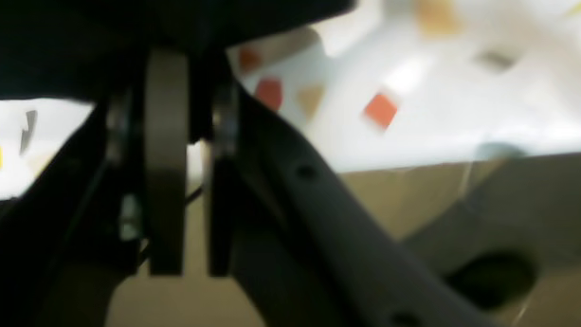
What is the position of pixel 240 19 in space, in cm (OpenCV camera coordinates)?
(-1.2, -3.3, 11.7)

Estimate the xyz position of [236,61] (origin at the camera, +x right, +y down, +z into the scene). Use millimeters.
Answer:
(-14, -26, 133)

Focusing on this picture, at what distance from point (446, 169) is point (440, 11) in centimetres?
4.3

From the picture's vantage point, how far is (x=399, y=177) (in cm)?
14.9

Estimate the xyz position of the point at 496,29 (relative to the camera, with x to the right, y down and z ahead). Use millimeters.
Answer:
(44, -29, 123)

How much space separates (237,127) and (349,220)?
2.9 centimetres

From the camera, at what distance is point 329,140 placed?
0.473ft

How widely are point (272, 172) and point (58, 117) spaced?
0.311ft

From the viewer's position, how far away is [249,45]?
12.8cm

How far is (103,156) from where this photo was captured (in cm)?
8.3

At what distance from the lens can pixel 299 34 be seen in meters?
0.13

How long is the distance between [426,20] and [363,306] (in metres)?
0.08

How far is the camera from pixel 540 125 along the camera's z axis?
134mm

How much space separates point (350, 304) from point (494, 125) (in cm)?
8.9

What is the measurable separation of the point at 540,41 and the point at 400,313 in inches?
3.37

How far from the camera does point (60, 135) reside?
153mm

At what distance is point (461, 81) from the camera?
13.0 centimetres

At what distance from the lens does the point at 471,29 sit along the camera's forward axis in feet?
0.41
